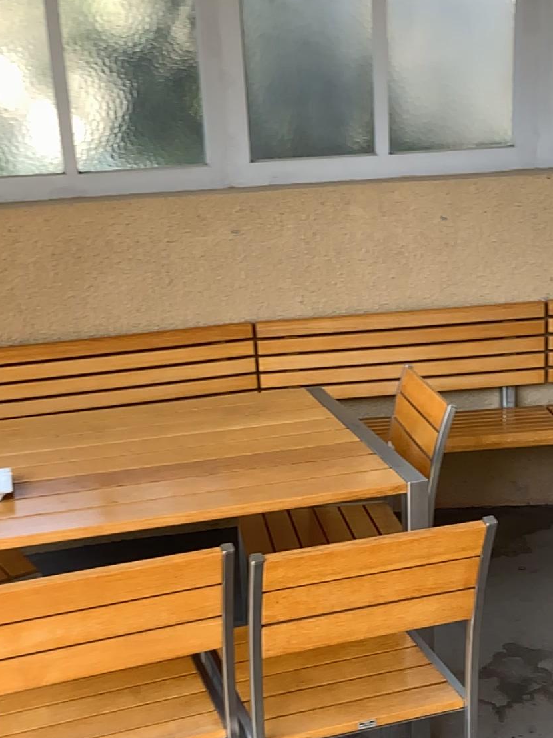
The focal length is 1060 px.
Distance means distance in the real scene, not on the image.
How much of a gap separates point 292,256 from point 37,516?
1.87 metres

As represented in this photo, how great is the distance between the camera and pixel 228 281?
3.90 m

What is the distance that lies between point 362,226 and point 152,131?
0.83 metres

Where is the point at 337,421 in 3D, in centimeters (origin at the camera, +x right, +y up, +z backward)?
(19, -16, -324)

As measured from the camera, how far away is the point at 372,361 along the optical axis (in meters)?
3.97

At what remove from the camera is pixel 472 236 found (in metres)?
3.95

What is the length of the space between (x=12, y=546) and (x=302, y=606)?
66 centimetres

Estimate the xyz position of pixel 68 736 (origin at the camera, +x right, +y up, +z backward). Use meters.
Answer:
(-0.39, -0.69, -1.96)

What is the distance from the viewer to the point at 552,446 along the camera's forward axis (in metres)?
3.82

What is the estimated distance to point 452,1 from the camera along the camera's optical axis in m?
3.92

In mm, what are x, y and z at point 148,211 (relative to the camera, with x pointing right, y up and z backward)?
(-452, 552, -3818)

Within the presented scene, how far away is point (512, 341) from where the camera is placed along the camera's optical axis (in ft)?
13.0

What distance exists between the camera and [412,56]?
13.0 ft

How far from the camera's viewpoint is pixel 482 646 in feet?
10.2

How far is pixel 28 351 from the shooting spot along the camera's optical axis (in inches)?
148
